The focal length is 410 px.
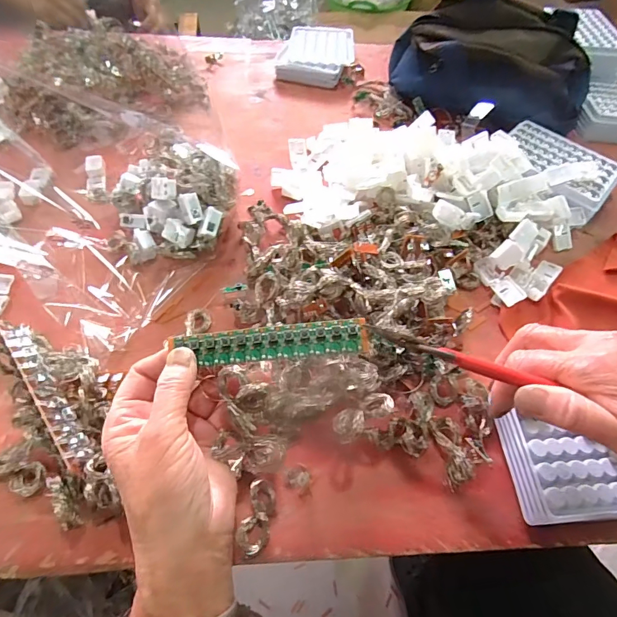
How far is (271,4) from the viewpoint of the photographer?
1.287m

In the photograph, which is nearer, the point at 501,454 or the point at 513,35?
the point at 501,454

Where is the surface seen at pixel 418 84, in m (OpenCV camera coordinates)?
(0.140, -0.286, 0.528)

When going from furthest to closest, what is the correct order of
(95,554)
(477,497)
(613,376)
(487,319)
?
1. (487,319)
2. (477,497)
3. (95,554)
4. (613,376)

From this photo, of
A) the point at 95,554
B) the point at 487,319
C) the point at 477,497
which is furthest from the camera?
the point at 487,319

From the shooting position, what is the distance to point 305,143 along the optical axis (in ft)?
1.644

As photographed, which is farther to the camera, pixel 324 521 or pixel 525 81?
pixel 525 81

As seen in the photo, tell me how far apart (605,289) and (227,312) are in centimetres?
36.4

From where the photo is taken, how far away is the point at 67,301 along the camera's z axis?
348 millimetres

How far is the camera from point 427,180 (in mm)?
422

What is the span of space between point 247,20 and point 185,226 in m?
1.221

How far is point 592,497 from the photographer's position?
0.278 metres

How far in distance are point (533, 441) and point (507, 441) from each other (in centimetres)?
1.8

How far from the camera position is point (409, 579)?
671mm

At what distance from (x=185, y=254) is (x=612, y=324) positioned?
40.8 centimetres

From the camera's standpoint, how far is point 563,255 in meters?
0.428

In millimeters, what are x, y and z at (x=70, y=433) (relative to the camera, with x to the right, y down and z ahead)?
(-153, 80, 265)

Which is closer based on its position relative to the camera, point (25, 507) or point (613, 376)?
point (613, 376)

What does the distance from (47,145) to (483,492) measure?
1.870ft

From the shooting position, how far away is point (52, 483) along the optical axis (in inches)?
10.66

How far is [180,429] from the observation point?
0.743ft

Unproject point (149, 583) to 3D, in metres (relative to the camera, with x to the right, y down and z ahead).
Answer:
(-0.078, 0.135, 0.203)
